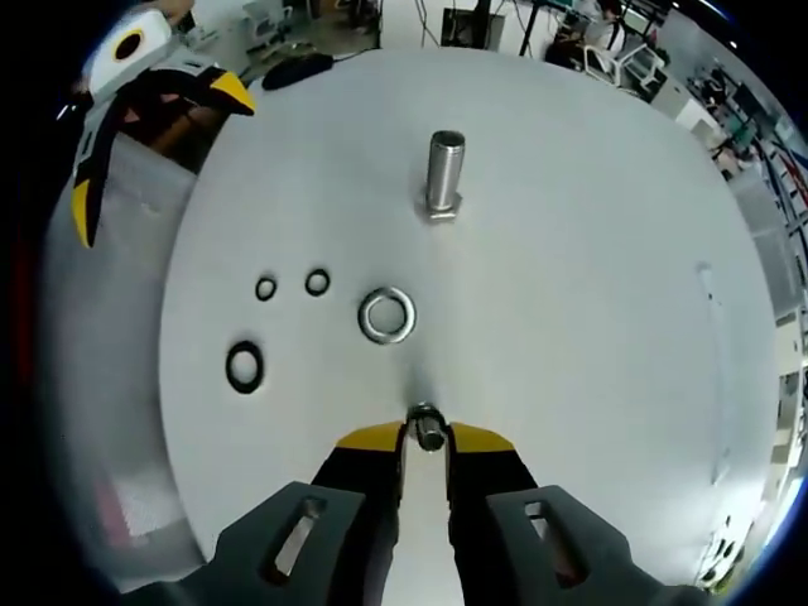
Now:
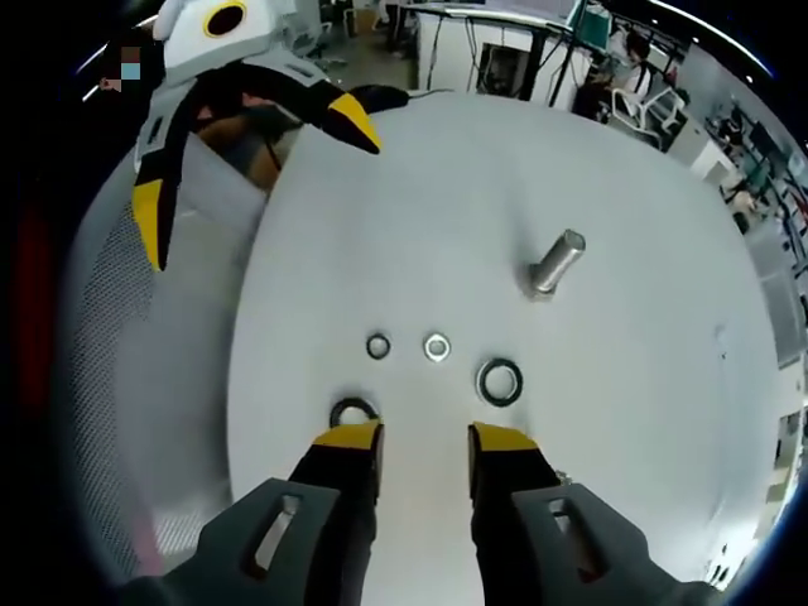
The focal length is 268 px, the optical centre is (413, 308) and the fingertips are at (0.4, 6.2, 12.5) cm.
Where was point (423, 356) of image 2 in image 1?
[306, 294]
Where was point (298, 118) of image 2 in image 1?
[196, 102]
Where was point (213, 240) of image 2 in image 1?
[150, 221]
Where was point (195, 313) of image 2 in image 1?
[134, 289]
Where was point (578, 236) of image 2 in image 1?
[452, 133]
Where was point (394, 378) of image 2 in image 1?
[280, 319]
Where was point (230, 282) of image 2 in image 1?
[164, 256]
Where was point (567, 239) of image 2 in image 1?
[438, 139]
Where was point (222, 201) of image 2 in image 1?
[154, 186]
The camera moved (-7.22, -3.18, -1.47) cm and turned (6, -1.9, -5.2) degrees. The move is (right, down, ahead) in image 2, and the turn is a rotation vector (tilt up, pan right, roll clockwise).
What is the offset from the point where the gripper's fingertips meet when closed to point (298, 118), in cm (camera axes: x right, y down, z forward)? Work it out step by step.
Same point in image 1: (196, 102)
Lens distortion: too large to triangulate
Depth ≈ 13.6 cm
Right of the camera ≈ -7.8 cm
Down from the camera ≈ -13.0 cm
Offset = (right, down, depth) − fingertips = (-7.8, -13.0, 13.6) − (0.4, 6.2, 12.5) = (-8.2, -19.2, 1.1) cm
Is that point where the fingertips would close? no
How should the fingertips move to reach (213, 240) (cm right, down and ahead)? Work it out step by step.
Same point in image 1: (150, 221)
Lens distortion: too large to triangulate
Depth ≈ 19.4 cm
Right of the camera ≈ -18.7 cm
Down from the camera ≈ -6.4 cm
Offset = (right, down, depth) − fingertips = (-18.7, -6.4, 19.4) − (0.4, 6.2, 12.5) = (-19.1, -12.6, 6.9) cm
Is that point where the fingertips would close? no
